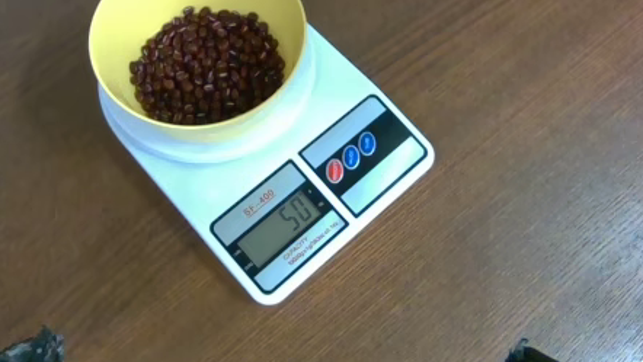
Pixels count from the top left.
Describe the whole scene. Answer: A white digital scale rests at an angle on a dark brown wood-grain surface, with a pale yellow bowl of small dark red beans on top. The scale has a grey display and three round buttons, one red and two blue. Small dark parts, likely the gripper's, show at the bottom edge.
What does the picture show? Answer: A yellow bowl of dark reddish-brown beans sits on a white digital scale on a wooden surface.
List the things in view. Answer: Digital scale, yellow bowl, dark beans, wooden surface, gripper tips
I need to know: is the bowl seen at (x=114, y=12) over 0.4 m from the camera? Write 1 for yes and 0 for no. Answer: 0
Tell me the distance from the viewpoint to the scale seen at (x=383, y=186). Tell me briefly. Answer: It's roughly 0.306 m from the lens.
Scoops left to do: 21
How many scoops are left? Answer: There are 21 scoops left.
